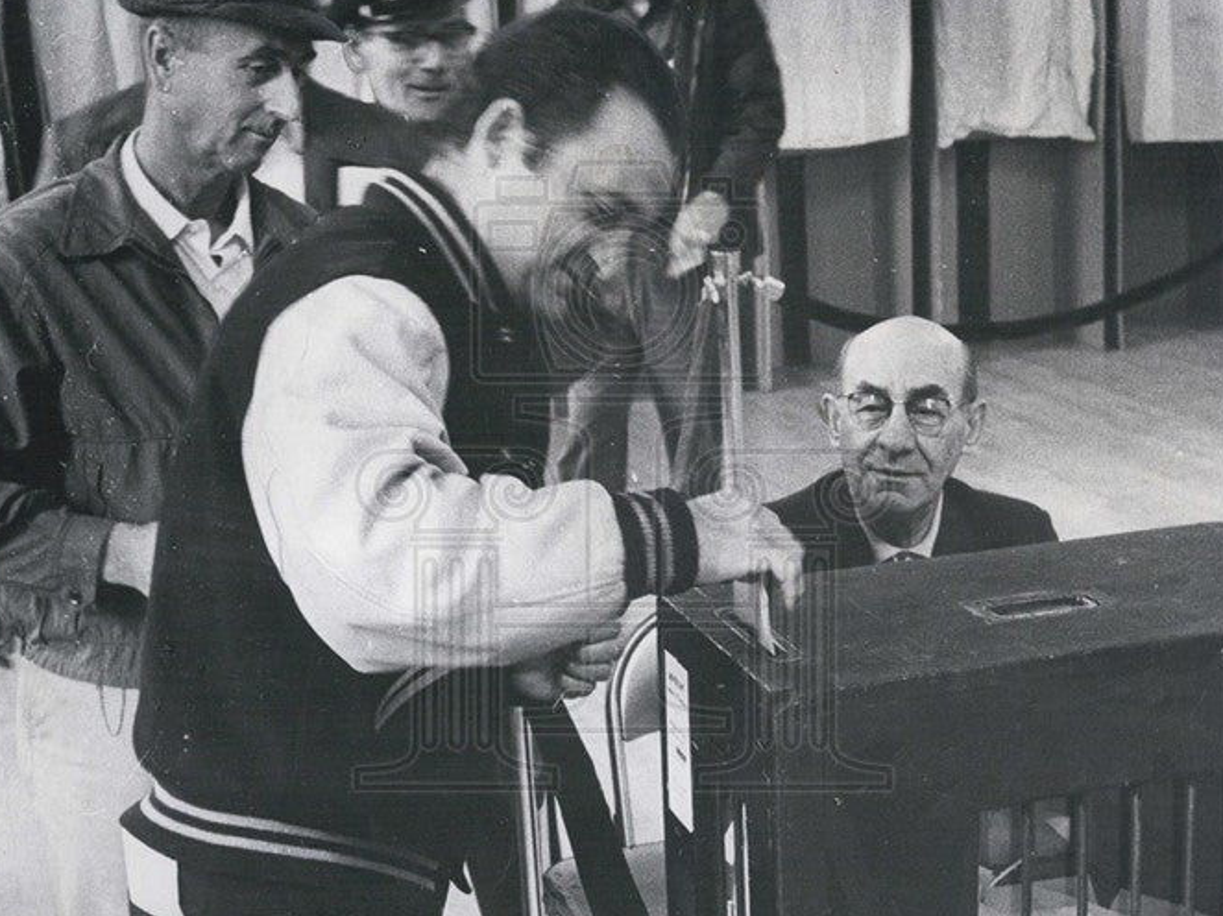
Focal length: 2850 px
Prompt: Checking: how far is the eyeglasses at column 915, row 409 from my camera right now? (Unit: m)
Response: Depth: 3.10 m.

